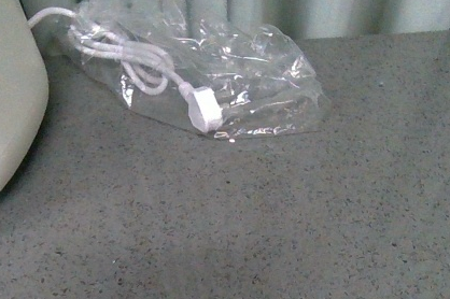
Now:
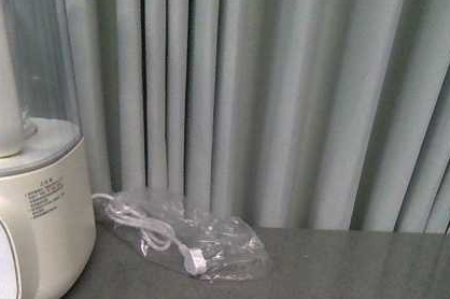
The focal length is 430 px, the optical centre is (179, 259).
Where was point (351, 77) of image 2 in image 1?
out of view
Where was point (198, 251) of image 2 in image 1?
[208, 92]
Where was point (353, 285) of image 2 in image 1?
out of view
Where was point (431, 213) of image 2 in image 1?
out of view
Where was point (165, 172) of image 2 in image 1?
out of view
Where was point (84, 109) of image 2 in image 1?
out of view
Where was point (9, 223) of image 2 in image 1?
out of view
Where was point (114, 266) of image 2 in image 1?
[85, 127]
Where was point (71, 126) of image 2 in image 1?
out of view
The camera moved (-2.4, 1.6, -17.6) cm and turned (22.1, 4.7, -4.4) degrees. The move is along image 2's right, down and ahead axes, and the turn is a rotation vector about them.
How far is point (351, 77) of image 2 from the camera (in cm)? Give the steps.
Same point in image 1: out of view, so can't triangulate
Depth ~ 56.1 cm
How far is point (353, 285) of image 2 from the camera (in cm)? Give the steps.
Same point in image 1: out of view, so can't triangulate
Depth ~ 53.1 cm
